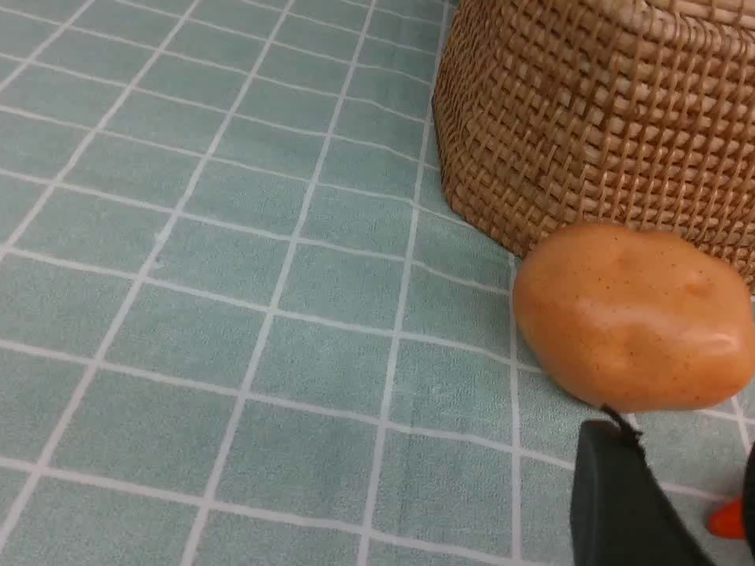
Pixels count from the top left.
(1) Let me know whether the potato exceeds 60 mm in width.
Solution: Yes
